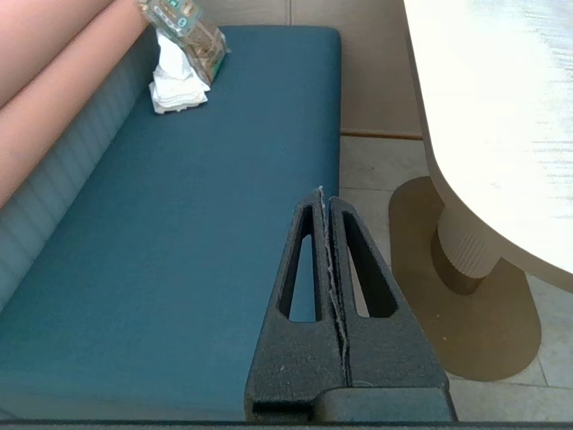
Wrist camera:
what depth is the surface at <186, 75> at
Depth: 100.3 cm.

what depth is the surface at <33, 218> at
Depth: 73.0 cm.

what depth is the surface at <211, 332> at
Depth: 59.7 cm.

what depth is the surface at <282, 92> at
Depth: 105.6 cm.

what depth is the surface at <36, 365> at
Depth: 58.5 cm.

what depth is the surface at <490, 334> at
Depth: 107.2 cm.

